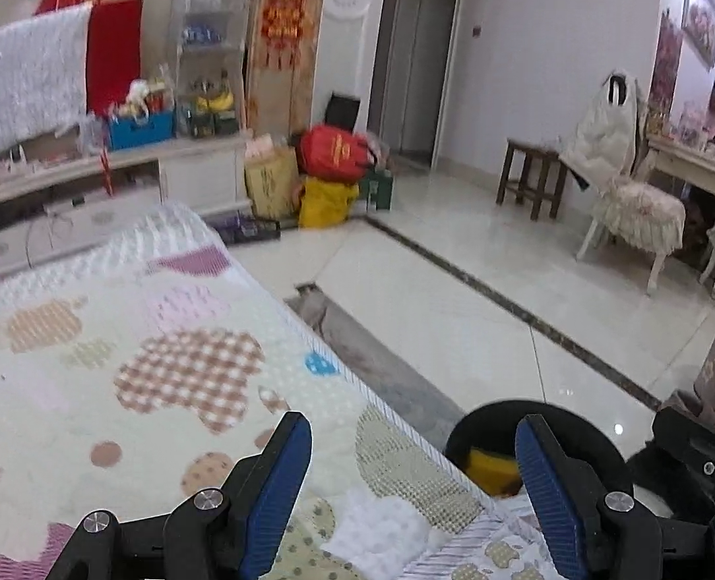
the camera and pixel column 607, row 256 less than 2.6 m apart?
Yes
pixel column 300, row 175 further than 1.3 m from cam
Yes
Work out how far pixel column 684, row 381 is from the camera's viewpoint.
1.06 m
